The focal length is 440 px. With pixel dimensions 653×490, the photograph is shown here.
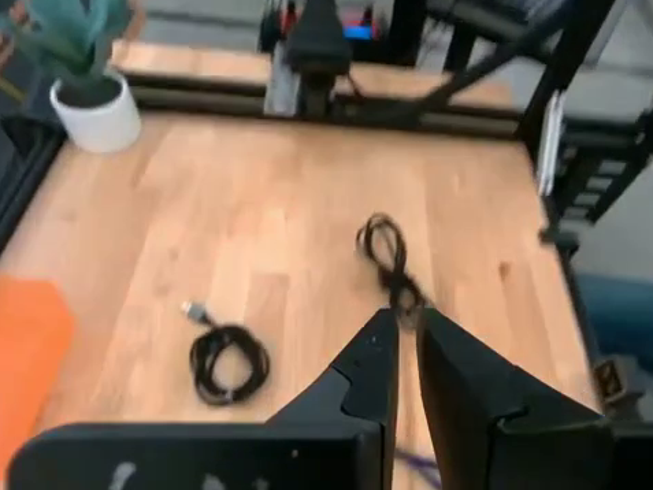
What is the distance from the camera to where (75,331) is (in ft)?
1.728

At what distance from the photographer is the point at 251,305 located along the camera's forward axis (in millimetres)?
555

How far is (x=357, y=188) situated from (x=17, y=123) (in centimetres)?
49.6

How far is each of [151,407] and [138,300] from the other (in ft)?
0.433

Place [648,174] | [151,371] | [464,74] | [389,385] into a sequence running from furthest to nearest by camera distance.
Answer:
[648,174]
[464,74]
[151,371]
[389,385]

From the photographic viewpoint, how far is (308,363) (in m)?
0.516

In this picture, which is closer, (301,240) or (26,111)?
(301,240)

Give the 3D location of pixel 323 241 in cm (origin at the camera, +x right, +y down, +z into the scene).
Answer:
(-0.2, -0.4, 61.6)

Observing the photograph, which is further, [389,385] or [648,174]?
[648,174]

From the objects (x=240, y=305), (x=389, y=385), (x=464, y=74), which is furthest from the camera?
(x=464, y=74)

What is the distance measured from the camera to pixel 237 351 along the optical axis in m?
0.521

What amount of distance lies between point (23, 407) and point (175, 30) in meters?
2.428

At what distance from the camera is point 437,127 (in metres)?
0.747

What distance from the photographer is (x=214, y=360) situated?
509 millimetres

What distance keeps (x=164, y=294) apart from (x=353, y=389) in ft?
1.757

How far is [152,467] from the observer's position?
0.037m

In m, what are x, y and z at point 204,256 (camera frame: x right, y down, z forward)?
(-0.157, 0.015, 0.593)

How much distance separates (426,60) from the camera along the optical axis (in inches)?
38.50

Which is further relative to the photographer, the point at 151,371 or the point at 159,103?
the point at 159,103

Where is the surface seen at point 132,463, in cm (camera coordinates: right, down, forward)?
(-1.6, 1.8, 3.7)

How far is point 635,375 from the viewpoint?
1.537 feet

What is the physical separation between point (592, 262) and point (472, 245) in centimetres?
136.0

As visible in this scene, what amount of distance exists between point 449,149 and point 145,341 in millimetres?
538
